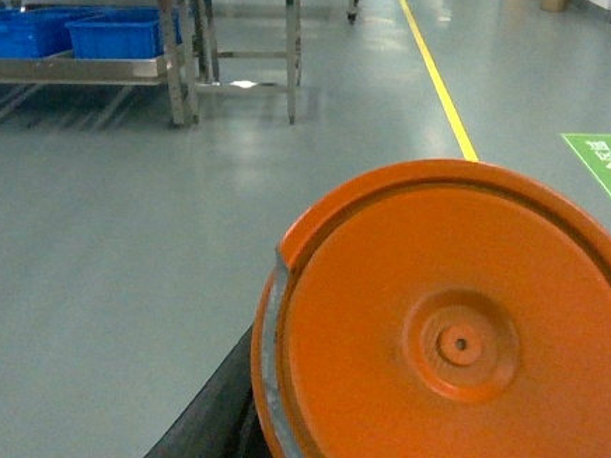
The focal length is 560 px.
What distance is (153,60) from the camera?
232.6cm

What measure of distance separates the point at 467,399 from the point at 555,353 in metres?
0.01

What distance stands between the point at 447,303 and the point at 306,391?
2.0cm

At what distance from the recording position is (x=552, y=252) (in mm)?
65

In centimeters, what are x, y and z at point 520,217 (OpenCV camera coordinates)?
(2.5, -0.1, 6.5)

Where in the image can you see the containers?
(112, 31)

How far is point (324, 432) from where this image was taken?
0.218ft

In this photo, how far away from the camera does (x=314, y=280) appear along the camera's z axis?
0.07 meters

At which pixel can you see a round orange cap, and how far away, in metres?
[464, 343], 0.068 metres

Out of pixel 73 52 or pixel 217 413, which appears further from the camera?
pixel 73 52

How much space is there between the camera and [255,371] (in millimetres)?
71

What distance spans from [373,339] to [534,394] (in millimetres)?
20

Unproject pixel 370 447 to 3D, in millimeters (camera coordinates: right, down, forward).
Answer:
(8, 25, 66)

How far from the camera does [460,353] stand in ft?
0.22

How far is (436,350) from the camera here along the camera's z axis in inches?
2.67

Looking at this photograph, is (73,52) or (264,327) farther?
(73,52)

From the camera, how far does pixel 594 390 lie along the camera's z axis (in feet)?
0.21

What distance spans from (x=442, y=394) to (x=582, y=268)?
2.2 cm
